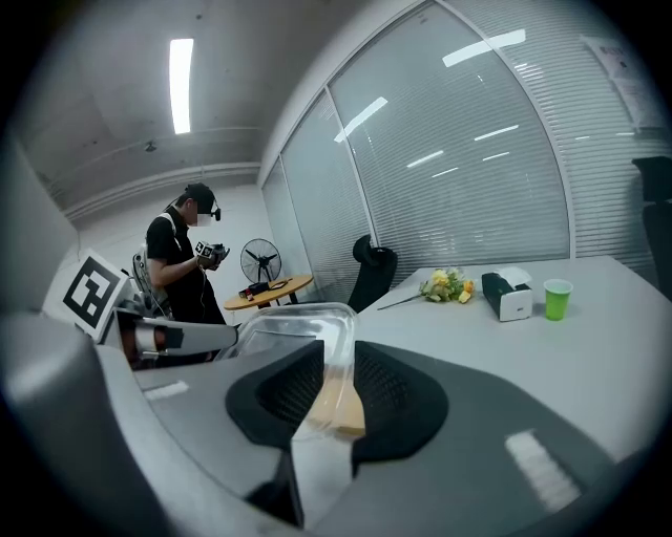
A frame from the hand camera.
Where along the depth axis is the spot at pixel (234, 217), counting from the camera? It's 2.37 m away.
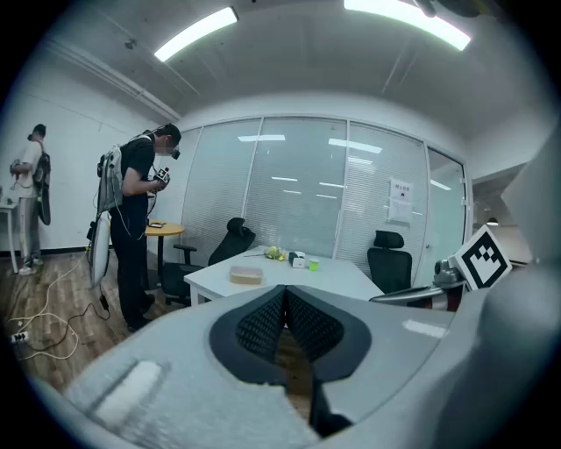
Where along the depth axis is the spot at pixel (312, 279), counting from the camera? It's 0.75 m away.
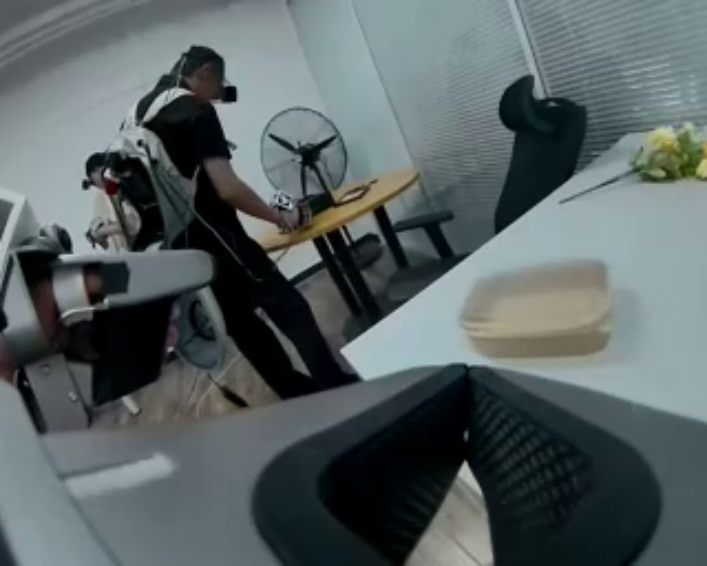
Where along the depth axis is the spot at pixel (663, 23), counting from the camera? It's 0.42 m away.
